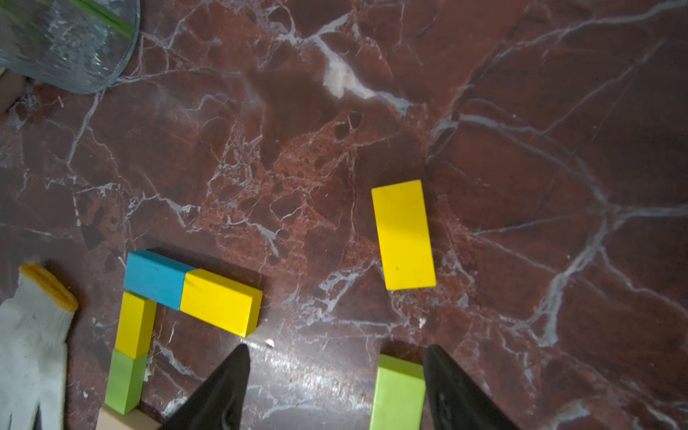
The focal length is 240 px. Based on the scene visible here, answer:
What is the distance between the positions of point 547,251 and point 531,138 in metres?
0.063

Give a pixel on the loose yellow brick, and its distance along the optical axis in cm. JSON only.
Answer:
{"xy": [404, 235], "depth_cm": 14.8}

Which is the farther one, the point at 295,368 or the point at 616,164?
the point at 295,368

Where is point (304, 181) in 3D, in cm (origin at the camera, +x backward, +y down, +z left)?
(-17.8, -2.4, 2.4)

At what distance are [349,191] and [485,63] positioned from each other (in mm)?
110

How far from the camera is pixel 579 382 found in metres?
0.140

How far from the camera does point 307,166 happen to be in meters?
0.177

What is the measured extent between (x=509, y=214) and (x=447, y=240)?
0.038 meters

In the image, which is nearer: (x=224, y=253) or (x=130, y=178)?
(x=224, y=253)

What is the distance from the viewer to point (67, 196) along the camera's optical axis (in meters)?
0.238

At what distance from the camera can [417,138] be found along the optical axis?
0.159 m

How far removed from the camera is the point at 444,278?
0.157 meters

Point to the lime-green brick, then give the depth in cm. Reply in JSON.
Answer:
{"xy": [397, 391], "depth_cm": 15.1}

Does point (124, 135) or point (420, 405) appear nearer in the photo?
point (420, 405)

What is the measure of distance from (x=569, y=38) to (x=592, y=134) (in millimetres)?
53

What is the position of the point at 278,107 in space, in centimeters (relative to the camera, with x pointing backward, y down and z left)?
(-18.1, -7.6, 4.3)

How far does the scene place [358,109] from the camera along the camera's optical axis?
0.167 metres

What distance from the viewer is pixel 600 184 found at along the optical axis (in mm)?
136

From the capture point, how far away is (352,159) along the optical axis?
16.9 cm
